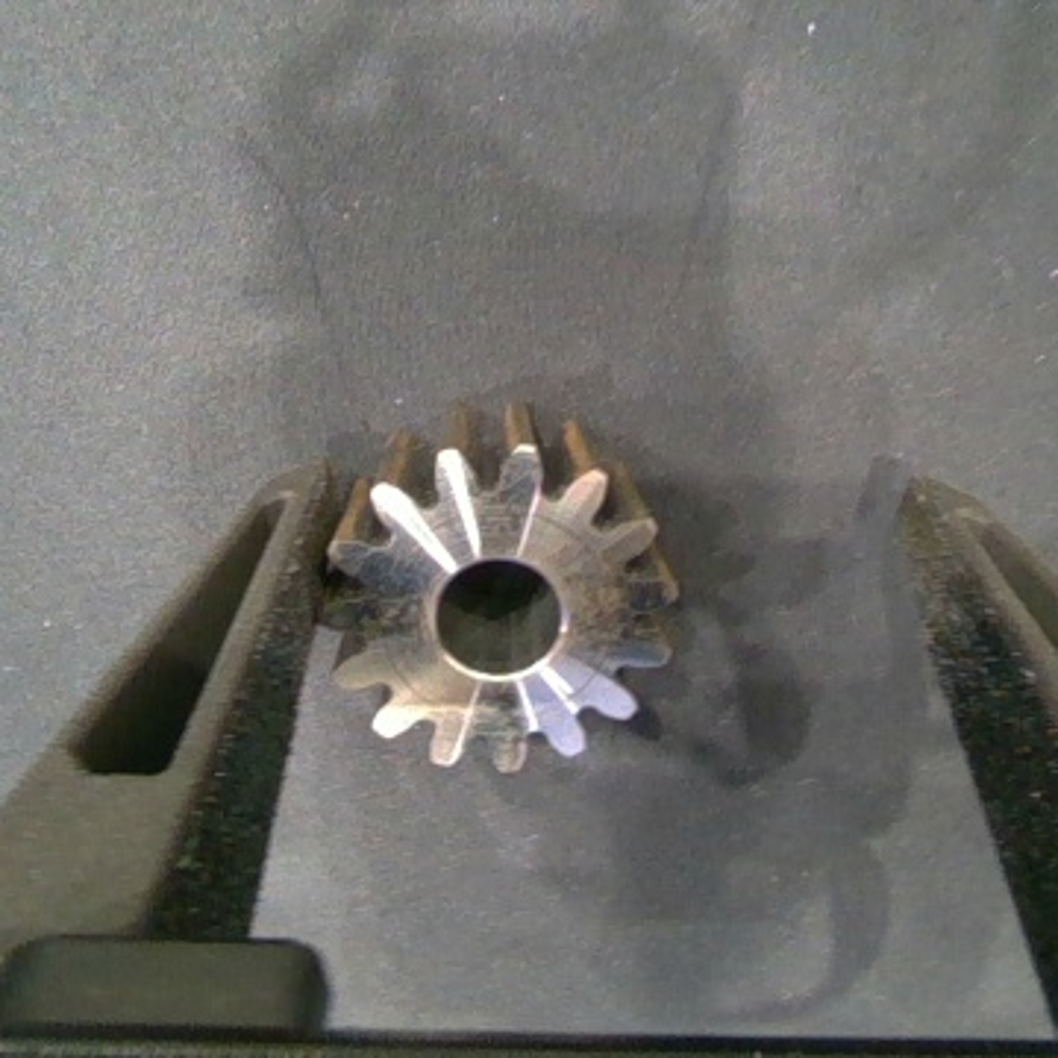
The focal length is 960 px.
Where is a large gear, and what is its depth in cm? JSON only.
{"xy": [468, 636], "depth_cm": 11.2}
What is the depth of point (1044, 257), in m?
0.129
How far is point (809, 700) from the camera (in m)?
0.149
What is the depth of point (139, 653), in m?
0.091
